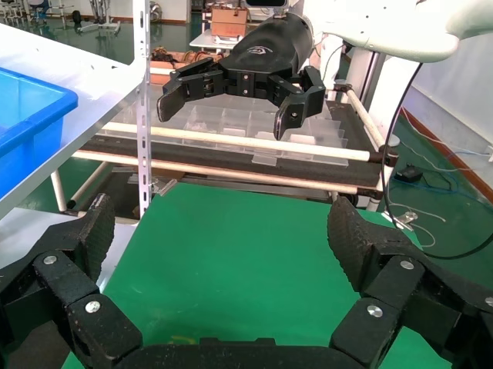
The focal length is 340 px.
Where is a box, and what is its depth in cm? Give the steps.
Pixel: (229, 18)
Edge pixels: (212, 22), (246, 22)
Size in pixels = 246 - 212 = 34 px
True size ≈ 29.4 cm
Depth = focal length · true size / size in pixels = 340 · 29.4 / 34 = 294.0 cm
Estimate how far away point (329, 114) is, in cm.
116.2
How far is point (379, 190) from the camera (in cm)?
86.7
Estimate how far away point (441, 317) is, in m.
0.098
